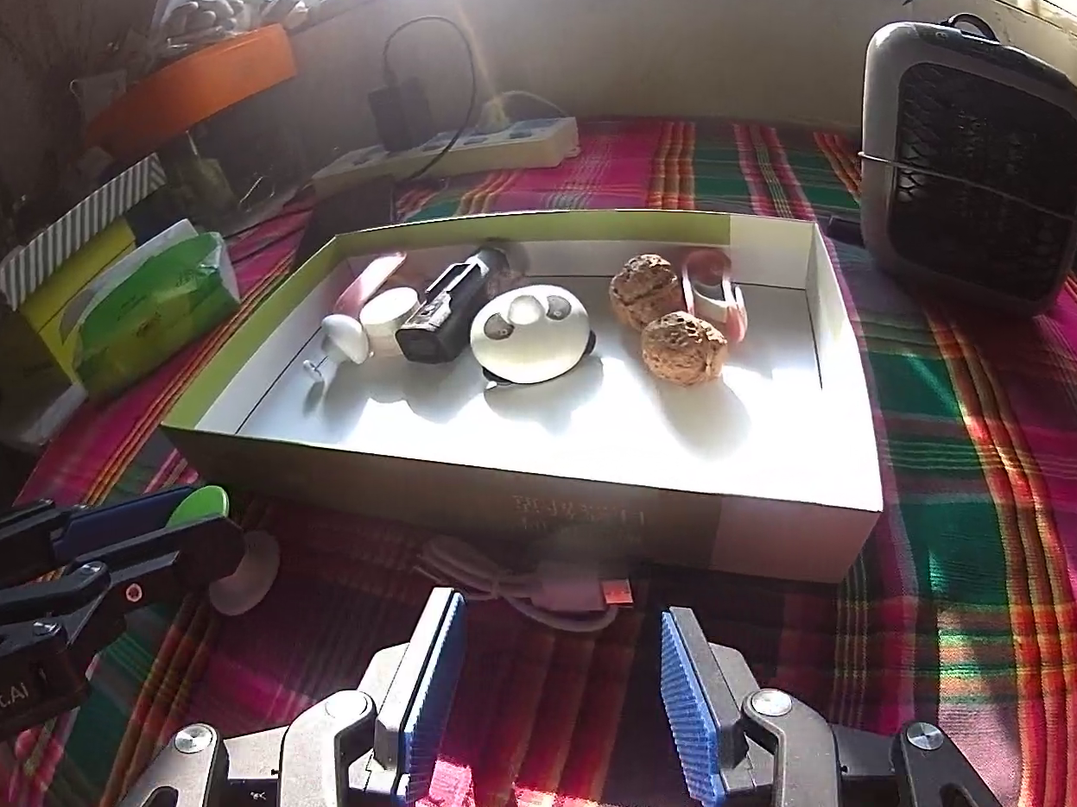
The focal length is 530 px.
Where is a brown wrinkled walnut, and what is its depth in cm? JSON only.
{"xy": [683, 348], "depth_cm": 16.3}
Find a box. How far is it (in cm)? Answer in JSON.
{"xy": [750, 472], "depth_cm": 15.4}
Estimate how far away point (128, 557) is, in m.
0.106
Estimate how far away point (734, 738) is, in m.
0.072
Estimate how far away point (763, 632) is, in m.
0.123
